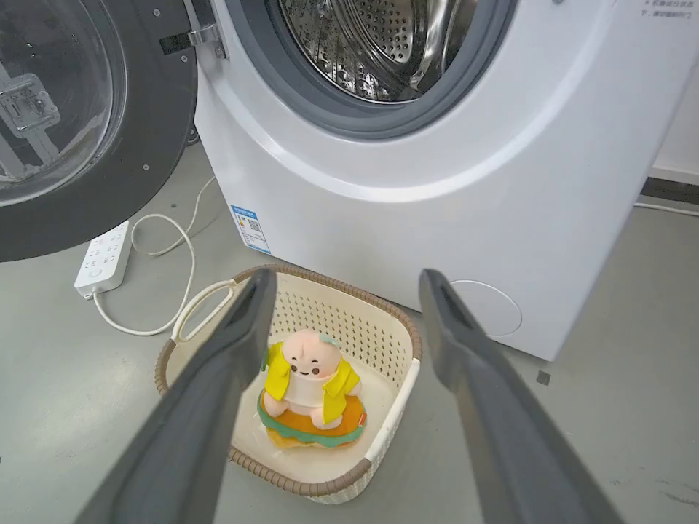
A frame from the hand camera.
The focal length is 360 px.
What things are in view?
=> A front-loading washing machine, a basket holding a plush toy, a white power strip with a cord, and two gripper fingers are in view.
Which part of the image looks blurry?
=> The gripper fingers in the foreground
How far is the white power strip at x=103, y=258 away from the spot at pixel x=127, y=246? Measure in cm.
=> 6.4 centimeters.
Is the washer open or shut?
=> The washer is open.
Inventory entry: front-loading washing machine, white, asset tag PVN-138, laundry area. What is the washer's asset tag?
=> PVN-138
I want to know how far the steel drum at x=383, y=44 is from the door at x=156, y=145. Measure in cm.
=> 50.9 centimeters.
